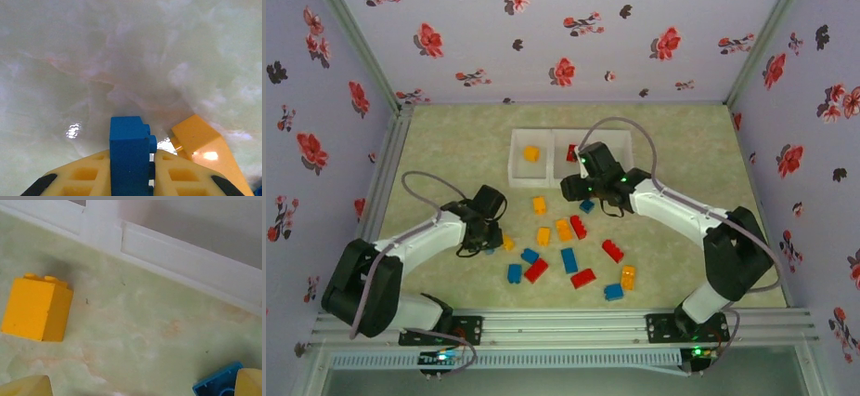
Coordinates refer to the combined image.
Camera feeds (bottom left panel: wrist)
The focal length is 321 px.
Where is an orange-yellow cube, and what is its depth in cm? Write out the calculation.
Pixel: (38, 308)
Edge pixels: (30, 338), (44, 276)
Apparent size = √((44 − 30)² + (338 − 276)²) = 64 px
Real size ≈ 4.3 cm
Distance from the camera = focal length × real size ÷ apparent size = 321 × 4.3 ÷ 64 = 21.6 cm
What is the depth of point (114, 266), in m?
0.240
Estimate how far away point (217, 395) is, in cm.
18.5
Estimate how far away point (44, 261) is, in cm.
25.3
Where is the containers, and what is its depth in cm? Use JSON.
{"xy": [118, 220], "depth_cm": 19.4}
